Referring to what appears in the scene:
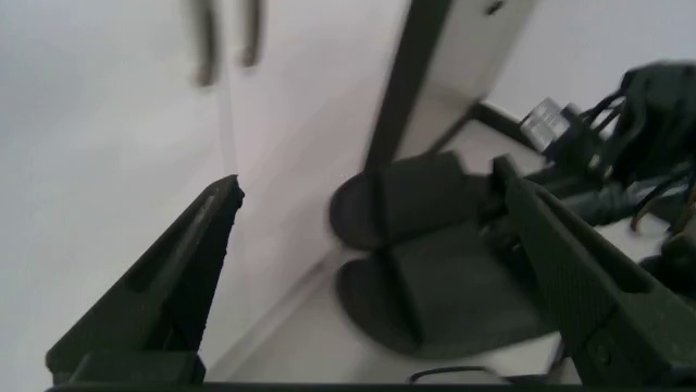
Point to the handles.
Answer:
(253,33)

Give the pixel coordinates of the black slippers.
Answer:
(435, 262)

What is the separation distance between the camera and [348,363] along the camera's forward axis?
0.714 metres
